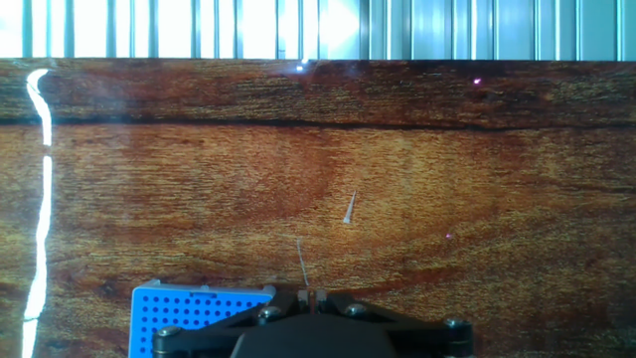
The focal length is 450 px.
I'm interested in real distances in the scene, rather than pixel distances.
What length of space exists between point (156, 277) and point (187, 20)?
246mm

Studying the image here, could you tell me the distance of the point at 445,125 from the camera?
42.7 cm

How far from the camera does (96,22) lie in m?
0.428

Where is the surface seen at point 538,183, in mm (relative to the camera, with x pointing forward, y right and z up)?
(427, 206, -8)

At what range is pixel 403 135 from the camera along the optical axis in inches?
16.83

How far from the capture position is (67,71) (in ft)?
1.403

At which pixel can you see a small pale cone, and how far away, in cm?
(350, 208), 42.7 cm

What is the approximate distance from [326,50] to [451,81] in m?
0.123

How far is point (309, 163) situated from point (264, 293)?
0.126 m

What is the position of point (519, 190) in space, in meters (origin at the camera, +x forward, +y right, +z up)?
(0.427, 0.188, -0.015)

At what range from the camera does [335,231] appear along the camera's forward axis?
1.402ft

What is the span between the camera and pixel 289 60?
0.427m

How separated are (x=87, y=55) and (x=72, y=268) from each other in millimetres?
203

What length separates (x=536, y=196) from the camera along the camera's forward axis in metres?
0.427

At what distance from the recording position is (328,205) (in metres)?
0.427
